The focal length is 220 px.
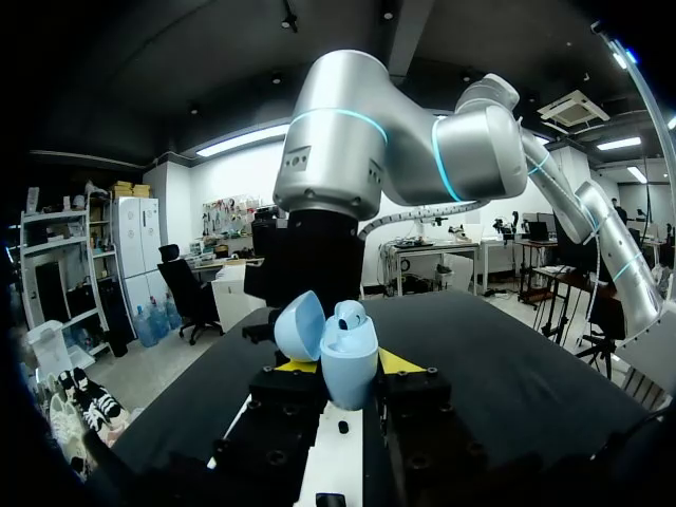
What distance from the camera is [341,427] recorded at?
0.20 m

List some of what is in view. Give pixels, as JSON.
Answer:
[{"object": "open case", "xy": [349, 348]}]

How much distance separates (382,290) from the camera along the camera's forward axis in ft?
10.71

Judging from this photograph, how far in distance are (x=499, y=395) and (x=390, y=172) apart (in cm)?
30.7

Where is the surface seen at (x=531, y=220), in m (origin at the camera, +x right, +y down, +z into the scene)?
(2.976, -0.768, 2.787)

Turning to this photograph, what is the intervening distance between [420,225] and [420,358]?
2.46 m

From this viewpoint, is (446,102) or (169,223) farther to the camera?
(169,223)

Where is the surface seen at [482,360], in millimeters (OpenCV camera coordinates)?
(209, 154, 296)

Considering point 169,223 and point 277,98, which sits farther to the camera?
point 169,223

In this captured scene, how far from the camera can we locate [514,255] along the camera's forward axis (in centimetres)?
290.8

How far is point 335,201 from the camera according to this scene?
0.518 feet

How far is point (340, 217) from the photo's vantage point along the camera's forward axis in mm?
168

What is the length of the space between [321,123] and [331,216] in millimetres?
78

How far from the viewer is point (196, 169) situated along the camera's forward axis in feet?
9.82

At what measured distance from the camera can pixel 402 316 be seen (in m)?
0.53

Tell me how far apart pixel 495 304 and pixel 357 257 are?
2.75 m

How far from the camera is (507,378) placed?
23.6 cm

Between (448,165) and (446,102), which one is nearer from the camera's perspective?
(448,165)
